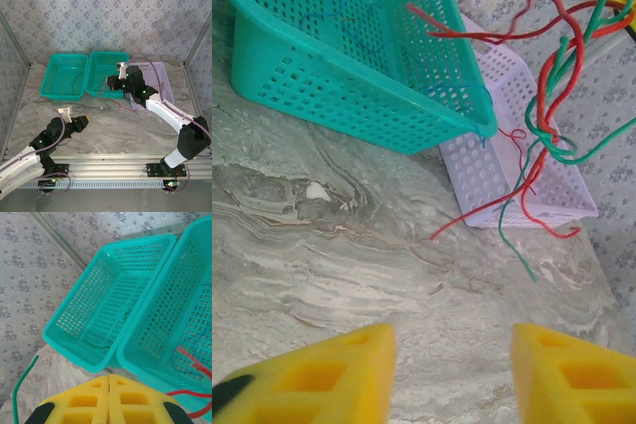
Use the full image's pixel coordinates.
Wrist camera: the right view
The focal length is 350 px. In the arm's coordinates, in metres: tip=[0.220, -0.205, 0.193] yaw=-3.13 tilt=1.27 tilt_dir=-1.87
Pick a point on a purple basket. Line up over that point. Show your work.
Purple basket: pixel (501, 173)
Where the gripper would land: (233, 421)
Gap right in the image ≈ 0.162 m
Gap up in the image ≈ 0.249 m
Image right, in the arm's axes = (cos(yaw), sin(yaw)) = (cos(-3.13), sin(-3.13)) = (-1.000, -0.012)
Image up, in the arm's axes = (-sin(yaw), cos(yaw)) = (0.012, -1.000)
Move = gap right × image right + gap up × image up = 0.162 × (-1.000, -0.012) + 0.249 × (0.012, -1.000) = (-0.159, -0.251) m
Target = tip + move = (0.220, -0.205) + (-0.159, -0.251) = (0.061, -0.456) m
Distance to move = √((-0.159)² + (-0.251)²) = 0.297 m
Lined up already (within 0.02 m)? 0.297 ≥ 0.02, so no
